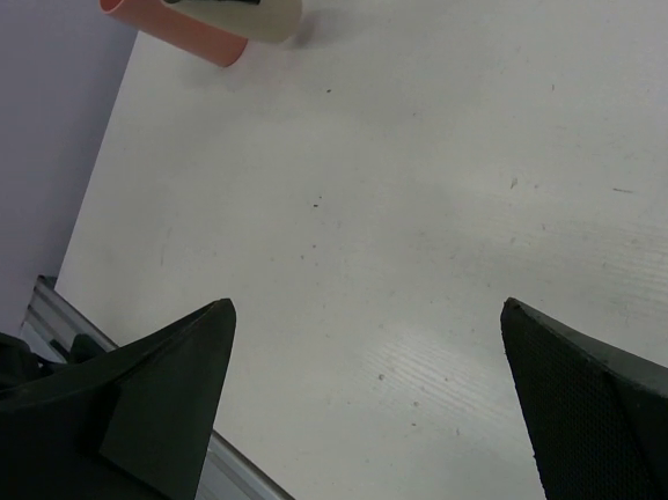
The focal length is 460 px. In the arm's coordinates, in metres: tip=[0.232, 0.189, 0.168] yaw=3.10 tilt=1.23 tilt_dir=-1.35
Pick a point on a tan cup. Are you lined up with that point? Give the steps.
Tan cup: at (276, 7)
Going straight down, the gripper lands at: (520, 330)
Offset right in the image ≈ -0.154 m
Offset up in the image ≈ 0.262 m
Image right, in the arm's axes = (cos(yaw), sin(yaw)) = (cos(3.10), sin(3.10)) = (-0.999, 0.042)
Image up, in the arm's axes = (-sin(yaw), cos(yaw)) = (-0.042, -0.999)
Move = offset right × image right + offset up × image up = -0.154 × (-0.999, 0.042) + 0.262 × (-0.042, -0.999) = (0.143, -0.268) m
New position = tip + move = (0.232, 0.189) + (0.143, -0.268) = (0.375, -0.079) m
Length of the move = √(0.143² + (-0.268)²) = 0.304 m
Lined up (within 0.02 m)? 0.304 ≥ 0.02, so no
